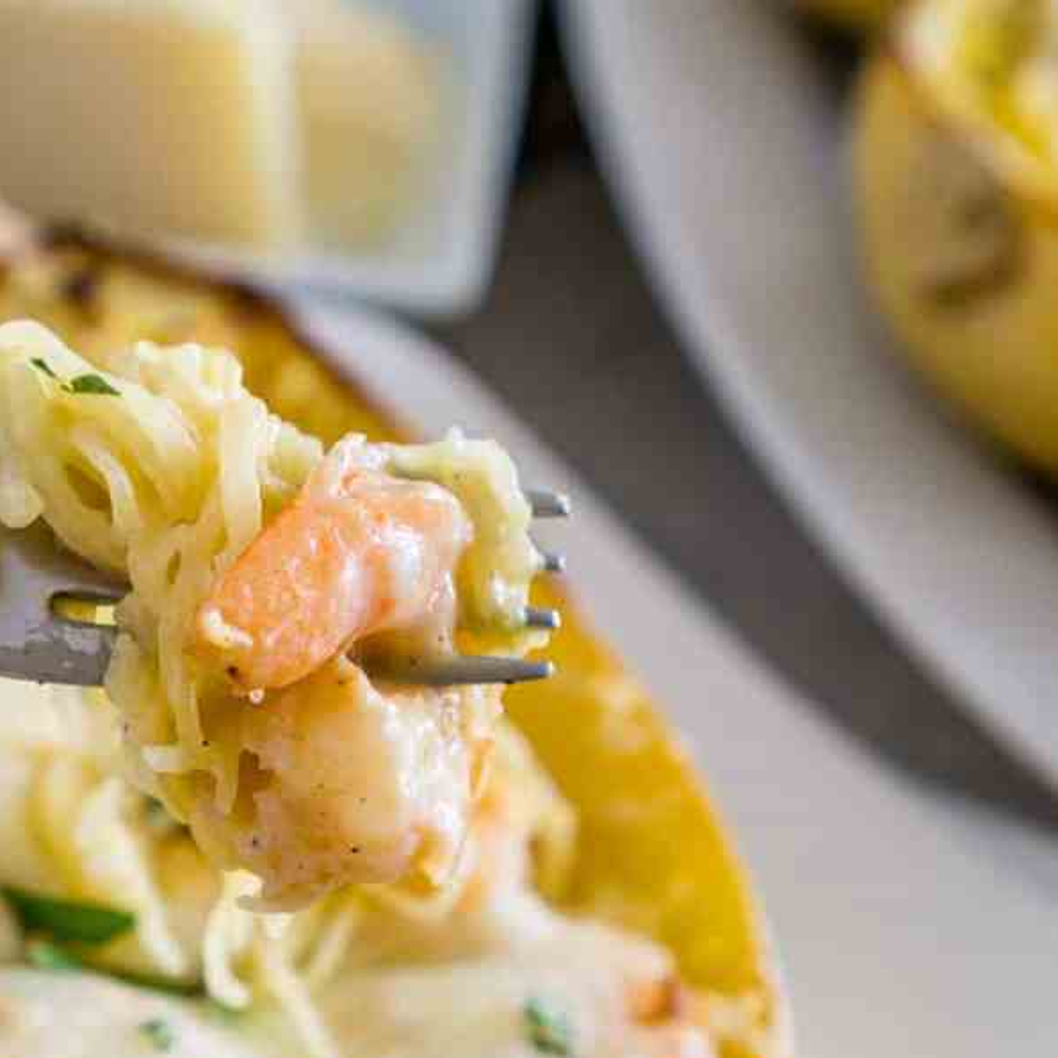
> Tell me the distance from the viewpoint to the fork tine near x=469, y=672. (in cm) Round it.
35 centimeters
